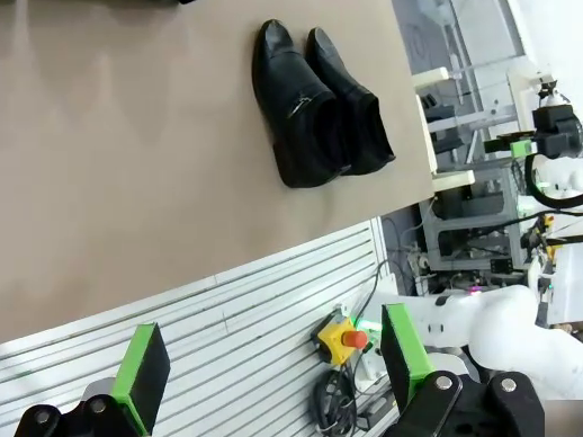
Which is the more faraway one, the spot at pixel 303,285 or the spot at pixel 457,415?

spot at pixel 303,285

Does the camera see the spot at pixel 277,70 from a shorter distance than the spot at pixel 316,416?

Yes.

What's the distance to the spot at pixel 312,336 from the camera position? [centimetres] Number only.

84.4

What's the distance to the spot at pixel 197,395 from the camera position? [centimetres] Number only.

63.7

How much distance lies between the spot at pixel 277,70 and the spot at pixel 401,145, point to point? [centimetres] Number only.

42.2

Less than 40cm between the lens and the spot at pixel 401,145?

No.

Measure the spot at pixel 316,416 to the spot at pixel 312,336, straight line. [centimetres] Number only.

17.6

